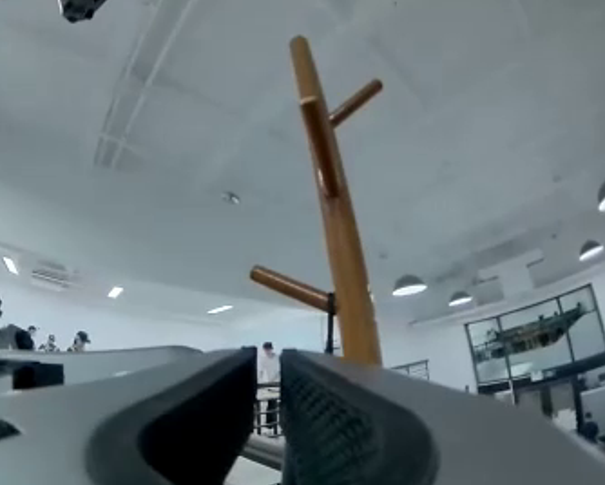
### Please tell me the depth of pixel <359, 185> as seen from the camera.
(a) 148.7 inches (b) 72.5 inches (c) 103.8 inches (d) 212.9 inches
a

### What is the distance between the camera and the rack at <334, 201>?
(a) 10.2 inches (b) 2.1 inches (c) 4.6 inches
a

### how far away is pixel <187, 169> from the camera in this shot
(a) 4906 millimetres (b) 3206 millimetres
b

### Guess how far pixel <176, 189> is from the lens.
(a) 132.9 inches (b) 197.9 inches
a

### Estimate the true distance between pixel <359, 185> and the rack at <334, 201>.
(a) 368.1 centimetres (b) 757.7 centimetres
a

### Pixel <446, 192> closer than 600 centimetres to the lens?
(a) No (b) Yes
b

